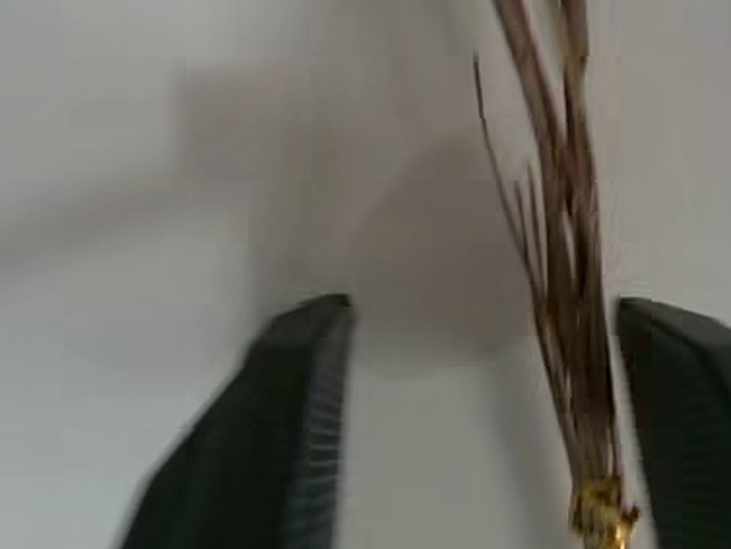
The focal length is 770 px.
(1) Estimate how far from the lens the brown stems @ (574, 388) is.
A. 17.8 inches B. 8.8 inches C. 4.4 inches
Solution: C. 4.4 inches
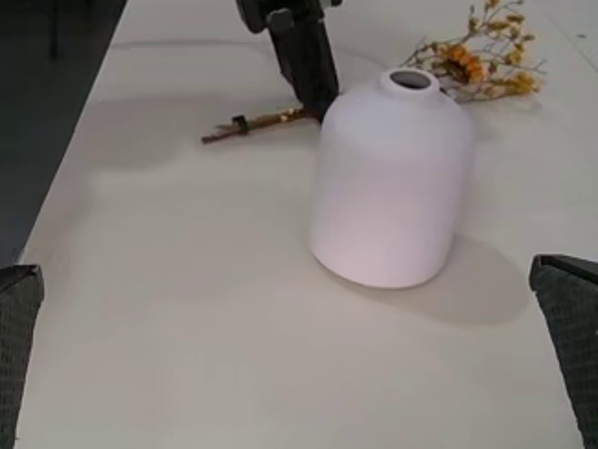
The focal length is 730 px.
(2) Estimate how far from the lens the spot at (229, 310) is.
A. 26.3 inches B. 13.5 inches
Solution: B. 13.5 inches
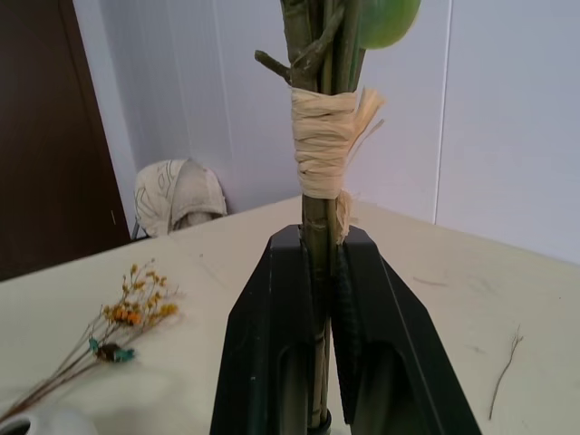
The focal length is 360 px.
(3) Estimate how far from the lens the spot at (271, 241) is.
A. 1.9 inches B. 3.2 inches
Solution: B. 3.2 inches
